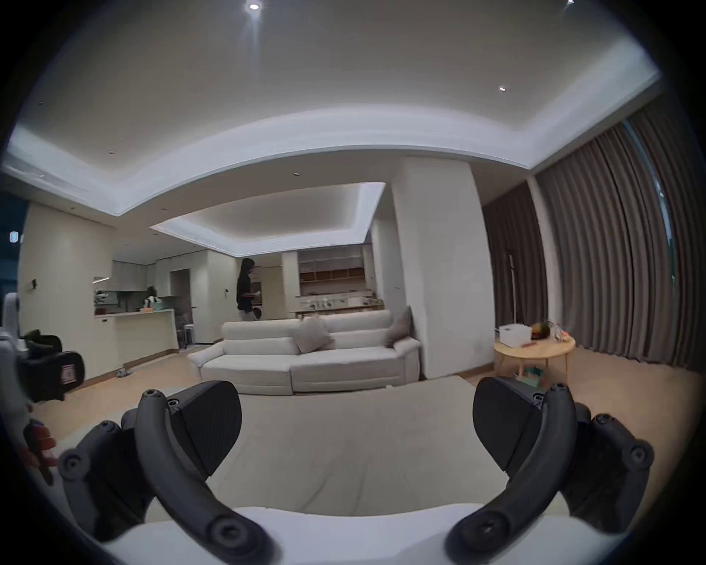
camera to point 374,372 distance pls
190.9 cm.
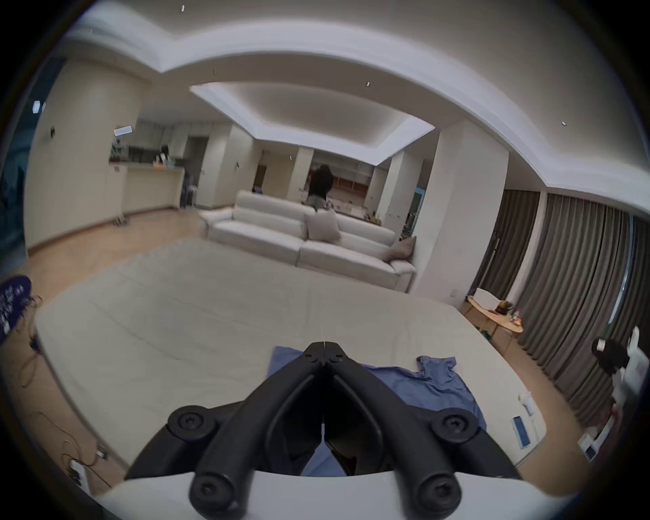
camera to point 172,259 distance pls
75.6 cm.
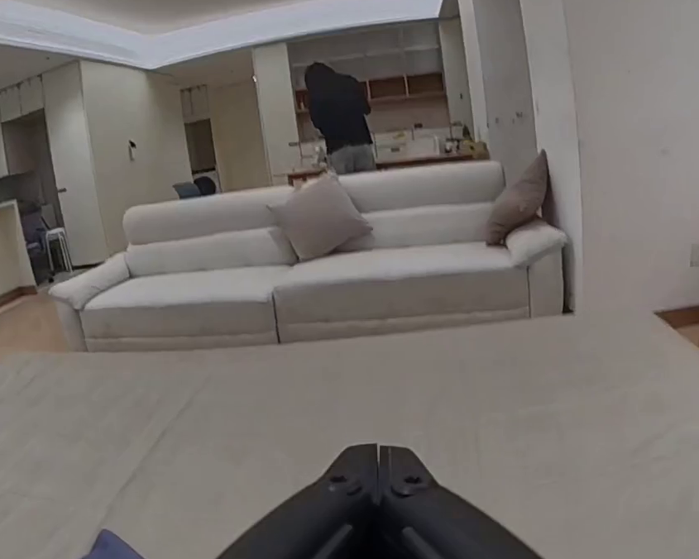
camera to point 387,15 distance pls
498.0 cm.
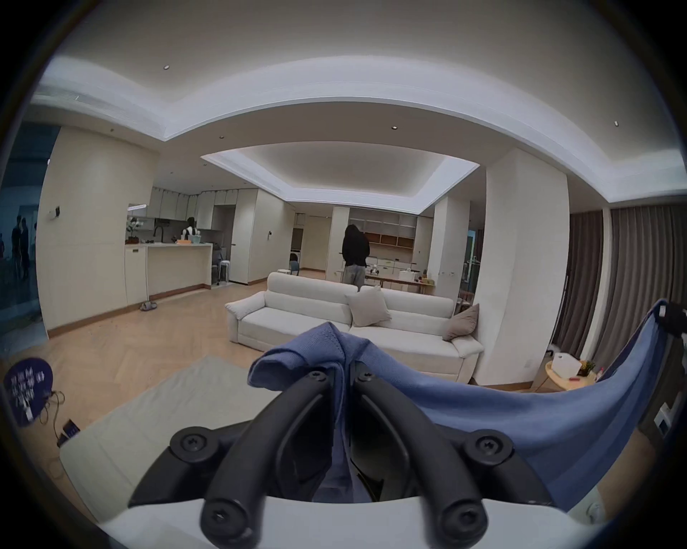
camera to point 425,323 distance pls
213.5 cm.
